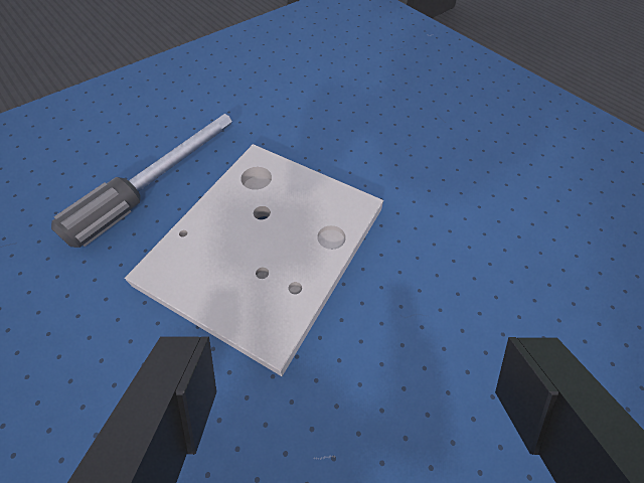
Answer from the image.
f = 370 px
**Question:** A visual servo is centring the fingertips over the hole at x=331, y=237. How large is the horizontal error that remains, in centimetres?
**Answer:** 8.9 centimetres.

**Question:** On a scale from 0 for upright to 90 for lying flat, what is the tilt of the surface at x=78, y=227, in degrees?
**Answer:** 37 deg.

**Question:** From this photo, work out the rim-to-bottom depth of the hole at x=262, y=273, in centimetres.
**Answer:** 0.4 centimetres.

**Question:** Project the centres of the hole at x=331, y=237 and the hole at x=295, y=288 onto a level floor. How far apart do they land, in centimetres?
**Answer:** 3.7 centimetres.

